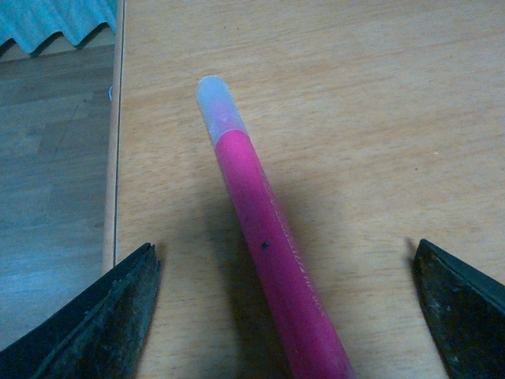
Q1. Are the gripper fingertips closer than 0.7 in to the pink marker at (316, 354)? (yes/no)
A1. no

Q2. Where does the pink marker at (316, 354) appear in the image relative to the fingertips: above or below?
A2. below

